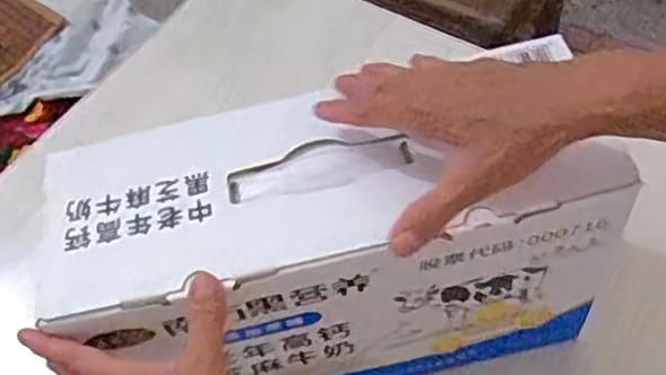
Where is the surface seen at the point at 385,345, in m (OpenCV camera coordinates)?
(0.037, 0.112, 0.500)

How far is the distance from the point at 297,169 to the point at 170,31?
1.504ft

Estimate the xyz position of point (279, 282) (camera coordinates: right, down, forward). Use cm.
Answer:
(-3.0, 5.5, 40.3)

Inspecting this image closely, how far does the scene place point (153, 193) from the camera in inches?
17.18

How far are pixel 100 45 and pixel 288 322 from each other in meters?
0.965

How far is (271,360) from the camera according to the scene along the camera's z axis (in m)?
0.491

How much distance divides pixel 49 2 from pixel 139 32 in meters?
0.193

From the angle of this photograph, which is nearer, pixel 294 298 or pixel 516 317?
pixel 294 298

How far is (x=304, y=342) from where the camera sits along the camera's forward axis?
0.479 meters

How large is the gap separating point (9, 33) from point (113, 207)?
0.947m

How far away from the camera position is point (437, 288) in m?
0.450

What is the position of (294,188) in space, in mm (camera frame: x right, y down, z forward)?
(-23, 0, 431)

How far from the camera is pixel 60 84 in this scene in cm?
114.1

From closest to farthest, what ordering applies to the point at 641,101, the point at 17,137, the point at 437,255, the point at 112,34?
the point at 641,101 → the point at 437,255 → the point at 17,137 → the point at 112,34

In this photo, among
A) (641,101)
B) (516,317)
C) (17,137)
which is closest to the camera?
(641,101)

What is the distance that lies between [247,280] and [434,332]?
0.166 m

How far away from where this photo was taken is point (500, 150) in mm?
352

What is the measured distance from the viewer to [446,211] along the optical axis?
365 millimetres

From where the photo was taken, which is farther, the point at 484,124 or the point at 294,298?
the point at 294,298

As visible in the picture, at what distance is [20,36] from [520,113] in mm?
1100

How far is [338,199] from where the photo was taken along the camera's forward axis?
42.6 centimetres

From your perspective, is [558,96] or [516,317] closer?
[558,96]

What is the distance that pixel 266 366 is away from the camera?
0.494 meters
